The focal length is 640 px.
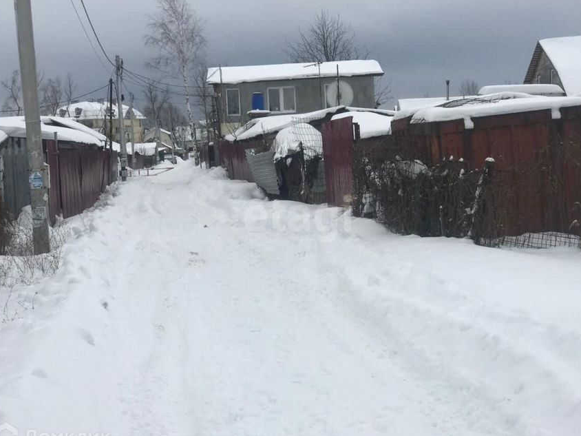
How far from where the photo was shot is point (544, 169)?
9.67 meters

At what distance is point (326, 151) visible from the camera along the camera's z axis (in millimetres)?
14898

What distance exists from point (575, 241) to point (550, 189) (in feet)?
2.87

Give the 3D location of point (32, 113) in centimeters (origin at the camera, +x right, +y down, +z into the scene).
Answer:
(-405, -163, 1016)

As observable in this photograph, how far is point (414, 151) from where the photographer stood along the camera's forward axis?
33.2ft

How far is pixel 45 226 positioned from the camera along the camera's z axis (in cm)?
994

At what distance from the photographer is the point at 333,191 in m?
14.7

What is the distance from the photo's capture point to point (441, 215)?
9.71 m

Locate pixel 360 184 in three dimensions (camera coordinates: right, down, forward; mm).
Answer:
(1258, -607, 11563)

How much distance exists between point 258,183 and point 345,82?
2263 centimetres

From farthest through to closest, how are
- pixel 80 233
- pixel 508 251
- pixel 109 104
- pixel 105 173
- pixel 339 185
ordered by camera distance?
pixel 109 104 → pixel 105 173 → pixel 339 185 → pixel 80 233 → pixel 508 251

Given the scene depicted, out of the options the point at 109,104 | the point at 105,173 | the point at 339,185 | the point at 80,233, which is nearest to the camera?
the point at 80,233

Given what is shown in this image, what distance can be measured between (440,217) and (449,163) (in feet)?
2.76

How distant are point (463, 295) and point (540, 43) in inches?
1567

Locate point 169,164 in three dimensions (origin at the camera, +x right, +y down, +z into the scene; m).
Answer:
(-14.44, -6.42, 77.13)

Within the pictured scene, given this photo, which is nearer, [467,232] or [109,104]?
[467,232]

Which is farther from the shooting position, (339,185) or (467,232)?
(339,185)

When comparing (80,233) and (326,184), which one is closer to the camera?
(80,233)

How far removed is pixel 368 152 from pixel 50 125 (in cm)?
1565

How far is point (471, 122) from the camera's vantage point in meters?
9.87

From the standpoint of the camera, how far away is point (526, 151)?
9.88 meters

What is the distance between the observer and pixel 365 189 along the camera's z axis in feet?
37.8

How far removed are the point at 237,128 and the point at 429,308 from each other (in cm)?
3162
